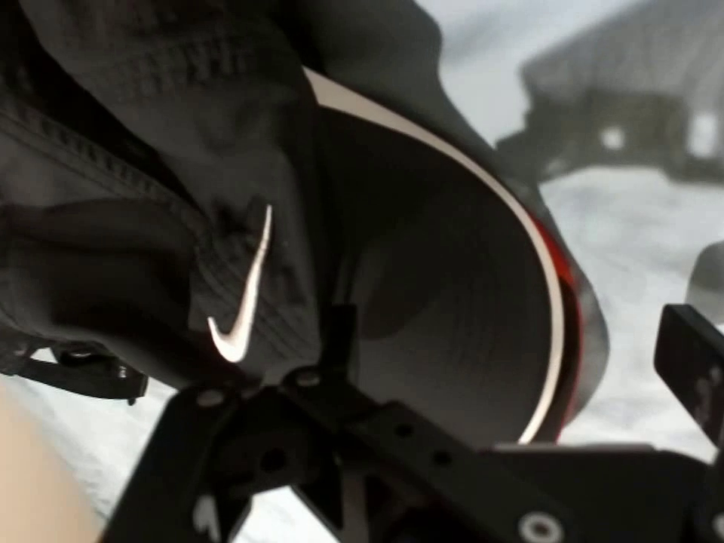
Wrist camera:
[request] depth from camera for the pale swoosh @ (x=250, y=302)
Report lengths in mm.
[reply] ~192 mm
[request] The dark cap @ (x=442, y=241) is how far from the pale swoosh @ (x=250, y=302)? Report lengths in mm.
[reply] ~73 mm
[request] Less than 100 mm between the lens and the spot at (x=73, y=157)?
[reply] Nope
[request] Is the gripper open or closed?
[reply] The gripper is open.
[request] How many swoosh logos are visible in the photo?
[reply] One
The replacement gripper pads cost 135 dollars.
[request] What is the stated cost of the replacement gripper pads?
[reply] 135 dollars
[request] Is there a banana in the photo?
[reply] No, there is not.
[request] What is the depth value of the dark cap @ (x=442, y=241)? Report lengths in mm.
[reply] ~206 mm
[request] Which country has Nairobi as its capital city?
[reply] Nairobi is the capital city of Kenya.
